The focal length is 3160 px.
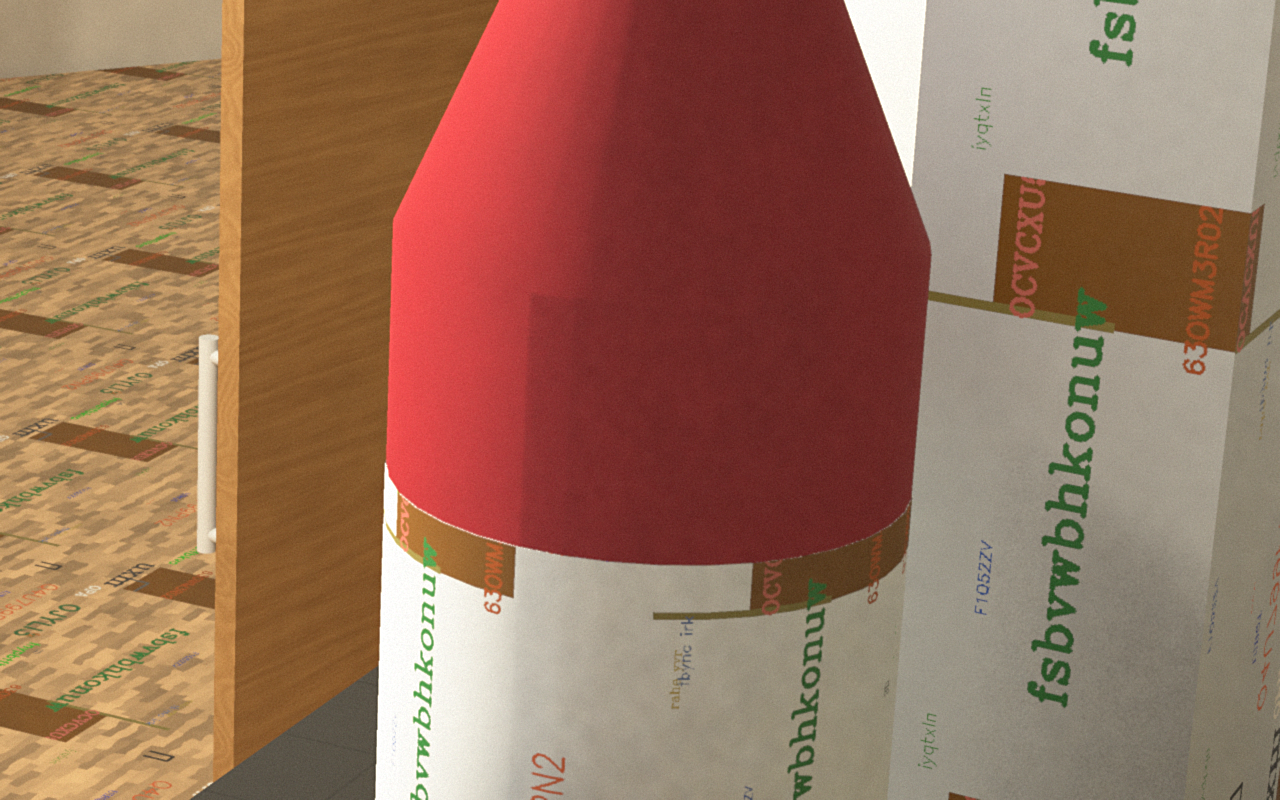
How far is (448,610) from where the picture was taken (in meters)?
0.436

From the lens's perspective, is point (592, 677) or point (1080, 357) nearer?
point (592, 677)

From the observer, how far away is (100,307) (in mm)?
3186

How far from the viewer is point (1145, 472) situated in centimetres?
47.3

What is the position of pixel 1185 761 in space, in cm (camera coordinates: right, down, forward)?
(8.3, 5.5, 48.2)

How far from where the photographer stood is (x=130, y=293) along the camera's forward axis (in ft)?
10.628

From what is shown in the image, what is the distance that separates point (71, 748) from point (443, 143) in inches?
70.81

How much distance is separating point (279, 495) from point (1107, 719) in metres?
1.236

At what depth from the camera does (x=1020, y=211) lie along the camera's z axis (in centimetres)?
47.2

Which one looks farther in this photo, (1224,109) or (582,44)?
(1224,109)

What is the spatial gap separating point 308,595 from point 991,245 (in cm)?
128.9

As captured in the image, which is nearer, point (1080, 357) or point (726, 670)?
point (726, 670)

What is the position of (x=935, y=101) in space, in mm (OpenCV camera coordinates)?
(44, -45, 474)

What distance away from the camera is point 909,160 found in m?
0.853

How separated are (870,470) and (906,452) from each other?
12mm

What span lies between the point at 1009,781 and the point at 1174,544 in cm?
5.0

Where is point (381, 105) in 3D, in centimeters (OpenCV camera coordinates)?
(-13.9, -15.8, 170.0)

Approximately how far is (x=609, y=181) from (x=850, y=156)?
0.112 ft

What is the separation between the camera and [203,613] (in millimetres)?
2421

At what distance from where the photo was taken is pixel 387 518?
451 mm

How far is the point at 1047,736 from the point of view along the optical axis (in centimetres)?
49.2
